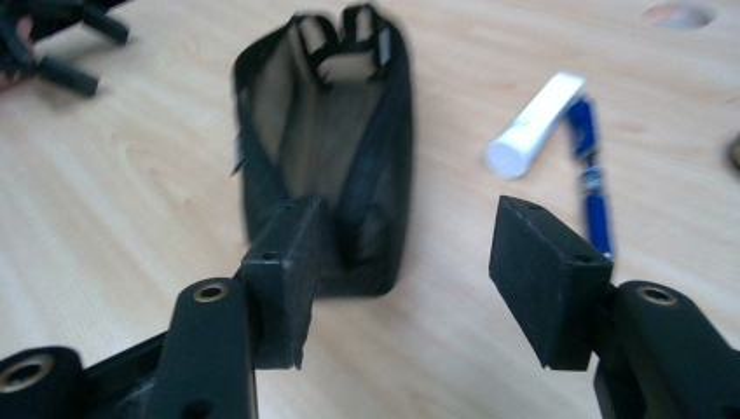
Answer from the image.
[request] Which is further off, the surface at (x=276, y=82) or the surface at (x=271, y=267)?
[reply] the surface at (x=276, y=82)
[request] Measure how far the surface at (x=276, y=82) and the surface at (x=112, y=205) are from each other. (Unit: mm)
[reply] about 142 mm
[request] Estimate the distance between the camera and the surface at (x=733, y=201). (Unit: mm)
[reply] about 208 mm
[request] From the camera's point of view, which is nearer: the surface at (x=112, y=205) or the surface at (x=568, y=290)?
[reply] the surface at (x=568, y=290)
[request] Give me the range from the camera to the surface at (x=564, y=117). (Unit: mm)
[reply] about 259 mm
[request] The surface at (x=297, y=262) — depth (mm)?
[reply] about 79 mm
